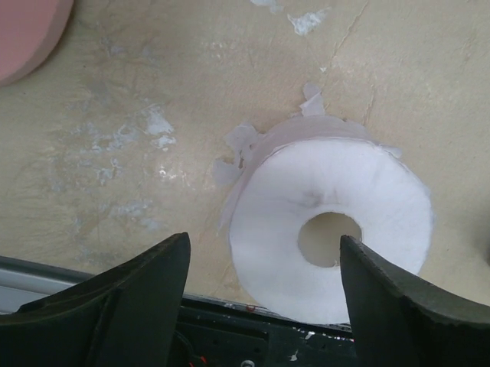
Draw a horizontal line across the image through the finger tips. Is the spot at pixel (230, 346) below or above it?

below

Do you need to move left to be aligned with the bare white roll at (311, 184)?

no

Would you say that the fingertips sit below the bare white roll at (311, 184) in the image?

yes

